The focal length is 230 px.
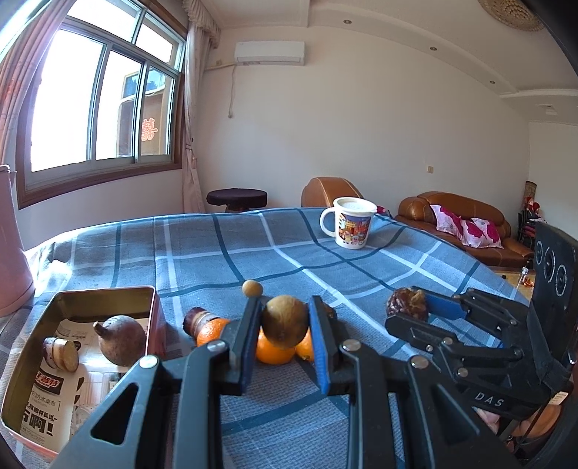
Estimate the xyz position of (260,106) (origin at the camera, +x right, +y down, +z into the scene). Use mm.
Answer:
(-309, -1457, 2260)

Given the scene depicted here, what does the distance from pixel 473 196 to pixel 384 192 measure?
5.203 ft

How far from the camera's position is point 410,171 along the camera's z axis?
2444mm

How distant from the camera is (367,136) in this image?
7.658 ft

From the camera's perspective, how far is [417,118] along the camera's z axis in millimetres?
2224

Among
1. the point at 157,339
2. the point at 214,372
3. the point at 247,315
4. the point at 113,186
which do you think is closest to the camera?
the point at 214,372

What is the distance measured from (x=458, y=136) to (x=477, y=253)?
1679 mm

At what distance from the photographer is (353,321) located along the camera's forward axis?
257 mm

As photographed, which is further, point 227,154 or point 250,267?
point 227,154

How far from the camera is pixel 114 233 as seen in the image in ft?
1.143

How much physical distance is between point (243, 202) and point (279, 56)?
174.2 centimetres

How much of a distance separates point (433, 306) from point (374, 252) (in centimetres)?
32.8

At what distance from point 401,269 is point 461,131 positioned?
322.9 cm

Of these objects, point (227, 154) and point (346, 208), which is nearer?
point (346, 208)

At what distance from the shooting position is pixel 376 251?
0.477 metres

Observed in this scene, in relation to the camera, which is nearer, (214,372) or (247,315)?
(214,372)

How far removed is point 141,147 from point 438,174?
3.358m

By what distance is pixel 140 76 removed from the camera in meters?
1.227

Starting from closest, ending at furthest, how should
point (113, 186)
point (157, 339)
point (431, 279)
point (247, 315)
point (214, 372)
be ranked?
point (214, 372)
point (247, 315)
point (157, 339)
point (431, 279)
point (113, 186)

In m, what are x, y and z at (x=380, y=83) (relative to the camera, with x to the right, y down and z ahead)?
(1.095, -1.822, 2.118)

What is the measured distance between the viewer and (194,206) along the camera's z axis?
2328 millimetres

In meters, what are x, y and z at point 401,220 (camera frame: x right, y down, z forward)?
(1.286, -0.165, 2.365)

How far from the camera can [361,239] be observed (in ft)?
1.609
